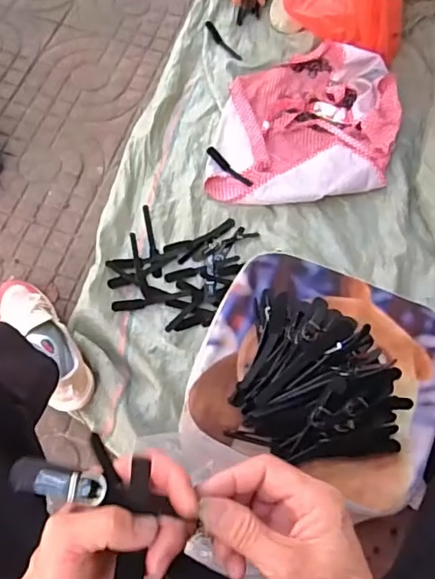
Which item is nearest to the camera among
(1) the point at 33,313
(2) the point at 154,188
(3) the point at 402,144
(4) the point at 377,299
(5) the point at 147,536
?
(5) the point at 147,536

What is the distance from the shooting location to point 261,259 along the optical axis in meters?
0.687

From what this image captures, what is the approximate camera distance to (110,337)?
2.798ft

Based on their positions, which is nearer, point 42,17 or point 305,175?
point 305,175

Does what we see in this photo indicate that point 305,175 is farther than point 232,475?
Yes

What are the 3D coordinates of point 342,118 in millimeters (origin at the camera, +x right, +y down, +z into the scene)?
(259, -359, 1159)

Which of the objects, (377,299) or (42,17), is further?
(42,17)

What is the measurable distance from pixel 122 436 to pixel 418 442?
15.85 inches

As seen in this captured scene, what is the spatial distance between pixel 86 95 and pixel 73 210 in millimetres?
304

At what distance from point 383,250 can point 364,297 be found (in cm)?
37.5

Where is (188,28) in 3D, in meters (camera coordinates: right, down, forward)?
(-0.068, -0.603, 1.249)

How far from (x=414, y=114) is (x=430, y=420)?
0.810 meters

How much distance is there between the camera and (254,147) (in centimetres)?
109.2

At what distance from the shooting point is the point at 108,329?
0.858 meters

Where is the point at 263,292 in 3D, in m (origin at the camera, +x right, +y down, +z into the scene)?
(0.055, 0.003, 0.664)

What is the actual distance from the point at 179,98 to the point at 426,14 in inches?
25.54

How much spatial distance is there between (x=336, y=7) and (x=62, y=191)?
0.711 m

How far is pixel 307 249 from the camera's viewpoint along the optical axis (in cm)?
101.3

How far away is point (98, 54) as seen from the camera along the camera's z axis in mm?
1205

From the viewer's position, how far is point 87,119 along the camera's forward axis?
1113 millimetres

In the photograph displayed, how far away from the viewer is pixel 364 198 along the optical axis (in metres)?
1.089

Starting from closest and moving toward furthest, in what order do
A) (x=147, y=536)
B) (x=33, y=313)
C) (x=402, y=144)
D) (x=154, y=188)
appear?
(x=147, y=536), (x=33, y=313), (x=154, y=188), (x=402, y=144)

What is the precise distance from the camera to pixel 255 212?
40.86 inches
